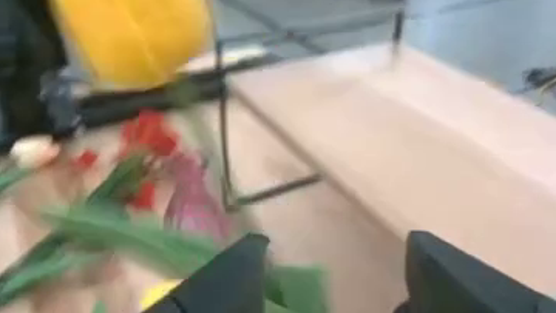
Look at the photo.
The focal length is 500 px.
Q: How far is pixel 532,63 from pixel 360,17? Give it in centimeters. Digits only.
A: 127.3
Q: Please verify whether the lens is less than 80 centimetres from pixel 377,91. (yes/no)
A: yes
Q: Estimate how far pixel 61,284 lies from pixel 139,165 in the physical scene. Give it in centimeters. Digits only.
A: 16.0
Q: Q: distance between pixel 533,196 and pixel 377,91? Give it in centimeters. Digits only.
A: 16.5
